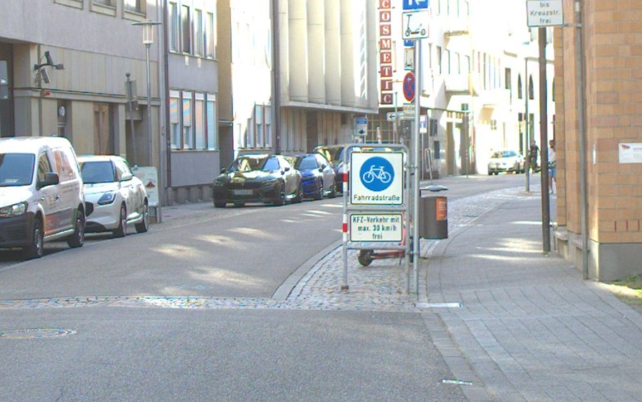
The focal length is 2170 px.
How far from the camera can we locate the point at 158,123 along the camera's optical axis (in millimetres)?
57211

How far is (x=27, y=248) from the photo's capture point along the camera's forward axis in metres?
32.0

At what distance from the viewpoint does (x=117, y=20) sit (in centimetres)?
5244

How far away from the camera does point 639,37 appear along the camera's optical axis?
23753 millimetres

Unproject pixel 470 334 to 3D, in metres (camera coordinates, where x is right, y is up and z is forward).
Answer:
(1.27, -1.12, 18.57)

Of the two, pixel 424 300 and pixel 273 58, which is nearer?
pixel 424 300

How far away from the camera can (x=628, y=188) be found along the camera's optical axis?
2380 cm

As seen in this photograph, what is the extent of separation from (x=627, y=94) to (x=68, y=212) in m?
11.5

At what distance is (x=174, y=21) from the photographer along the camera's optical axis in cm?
5805

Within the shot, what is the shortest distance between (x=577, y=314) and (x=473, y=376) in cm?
526

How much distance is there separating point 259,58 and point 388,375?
2161 inches

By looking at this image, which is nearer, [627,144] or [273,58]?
[627,144]

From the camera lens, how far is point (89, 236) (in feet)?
115

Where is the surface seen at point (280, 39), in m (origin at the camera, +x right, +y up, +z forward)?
(-1.34, 5.36, 72.80)

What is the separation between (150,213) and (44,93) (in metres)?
8.26

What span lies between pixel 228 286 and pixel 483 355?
26.9ft

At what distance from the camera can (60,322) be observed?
19307mm

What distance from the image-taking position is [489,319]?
65.3 ft

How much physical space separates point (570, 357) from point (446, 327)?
131 inches

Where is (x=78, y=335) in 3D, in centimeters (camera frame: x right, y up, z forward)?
(-203, -112, 1815)
